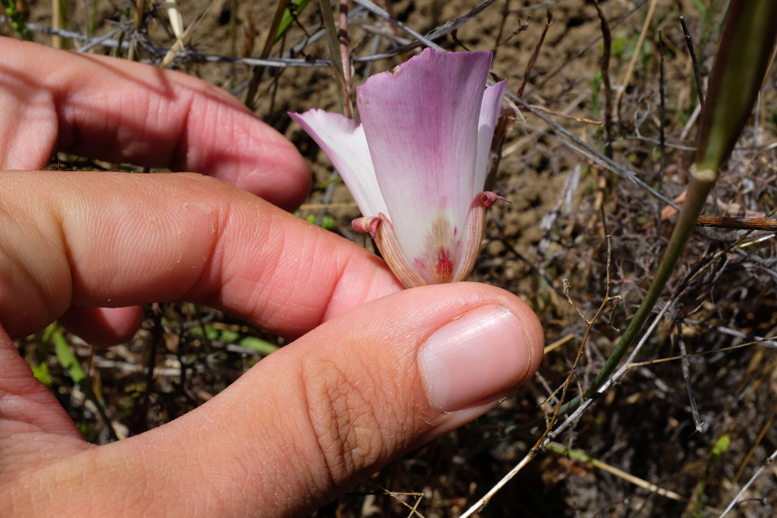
How long is the pale pink flower at [418, 160] in reality? 1.7 in.
Tell me how far into the scene the green plant stem at [654, 288] sits, measured from the camera. 4.2 in.
